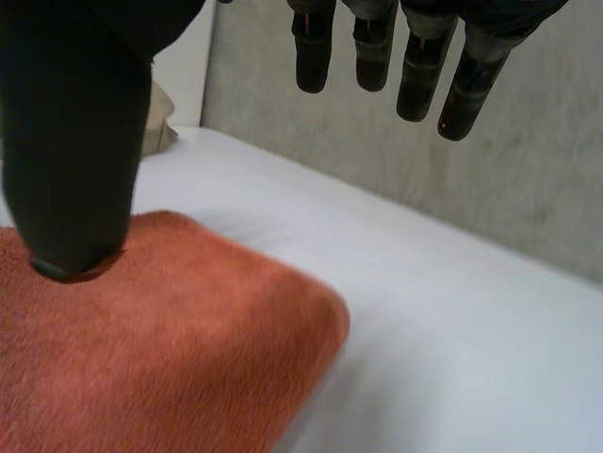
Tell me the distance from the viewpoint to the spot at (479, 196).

About 62.4 cm

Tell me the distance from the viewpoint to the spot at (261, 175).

About 67.1 cm

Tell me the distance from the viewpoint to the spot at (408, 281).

About 41.2 cm

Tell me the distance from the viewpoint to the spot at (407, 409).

About 24.4 cm

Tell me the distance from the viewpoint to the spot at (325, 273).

About 38.4 cm

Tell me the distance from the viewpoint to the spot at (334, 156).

About 76.8 cm

